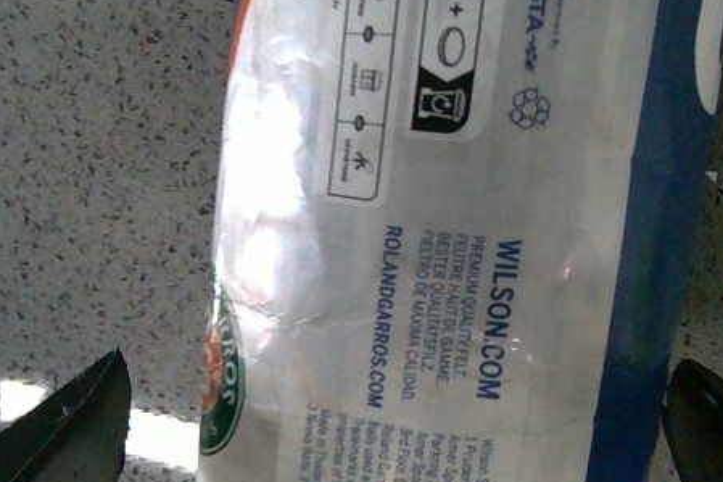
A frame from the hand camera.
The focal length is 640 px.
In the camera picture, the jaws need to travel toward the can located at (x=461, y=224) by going up.
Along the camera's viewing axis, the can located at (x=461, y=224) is 7.5 centimeters out.
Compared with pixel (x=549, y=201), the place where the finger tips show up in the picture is lower.
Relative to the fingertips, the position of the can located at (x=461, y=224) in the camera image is higher.
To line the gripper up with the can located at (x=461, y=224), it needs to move 0.7 centimeters right.
